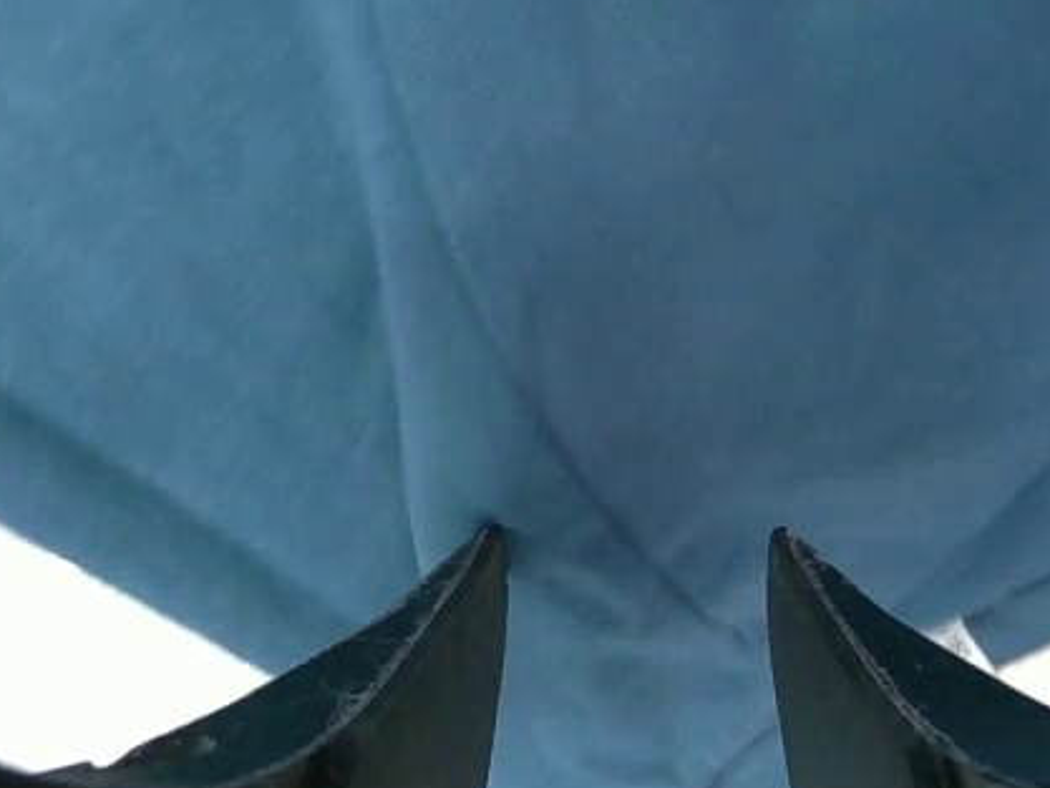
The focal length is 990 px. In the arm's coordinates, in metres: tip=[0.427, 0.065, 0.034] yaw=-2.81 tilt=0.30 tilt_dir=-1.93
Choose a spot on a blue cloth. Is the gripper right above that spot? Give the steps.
Blue cloth: pixel (945, 197)
Spot straight below the gripper: (616, 494)
Error right in the image ≈ 0.050 m
Error up in the image ≈ 0.046 m
Image right, in the arm's axes = (cos(yaw), sin(yaw)) = (cos(-2.81), sin(-2.81)) = (-0.946, -0.326)
Image up, in the arm's axes = (-sin(yaw), cos(yaw)) = (0.326, -0.946)
Move = error right · image right + error up · image up = 0.050 · (-0.946, -0.326) + 0.046 · (0.326, -0.946) = (-0.032, -0.060) m
Target = tip + move = (0.427, 0.065) + (-0.032, -0.060) = (0.395, 0.005) m
Distance to move = √((-0.032)² + (-0.060)²) = 0.068 m
Lined up (within 0.02 m)? 0.068 ≥ 0.02, so no
